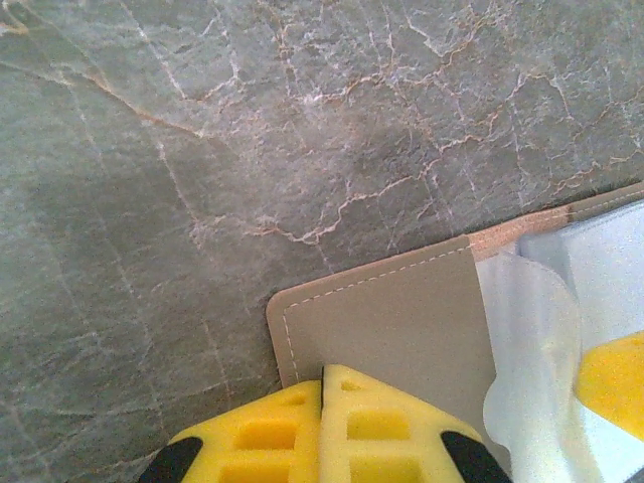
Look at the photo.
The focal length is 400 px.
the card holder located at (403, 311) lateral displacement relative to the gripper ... Right by 2.1 centimetres
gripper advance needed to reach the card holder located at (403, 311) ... 1.6 centimetres
